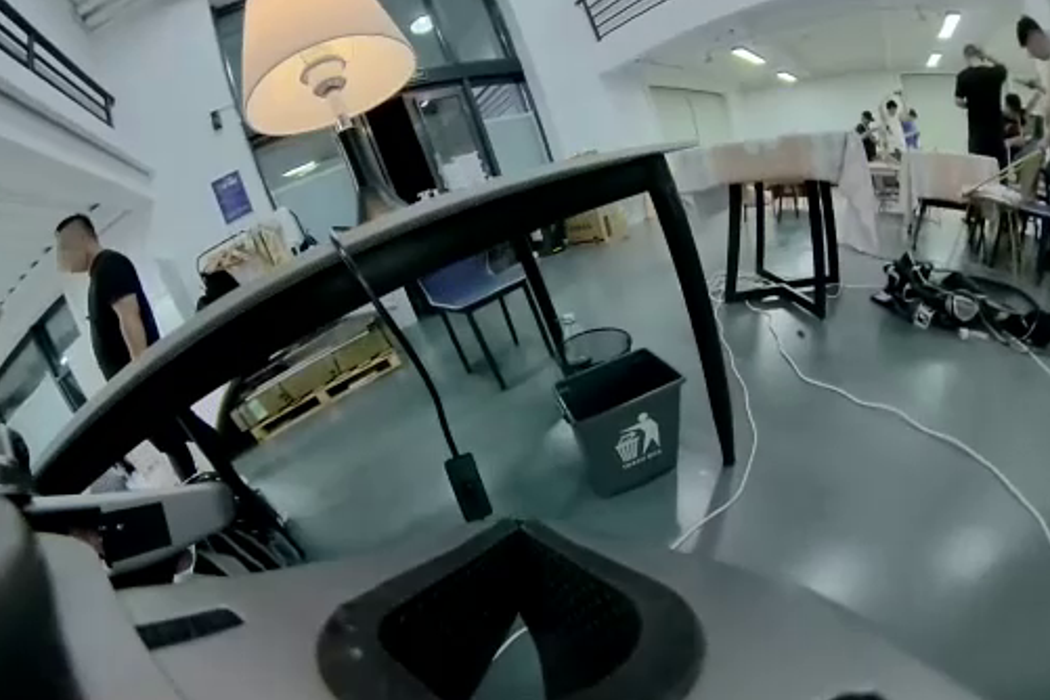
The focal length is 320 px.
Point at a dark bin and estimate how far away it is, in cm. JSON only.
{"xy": [623, 409], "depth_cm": 61.8}
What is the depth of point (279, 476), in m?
1.38
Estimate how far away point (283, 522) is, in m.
1.05
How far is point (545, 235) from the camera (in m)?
3.83
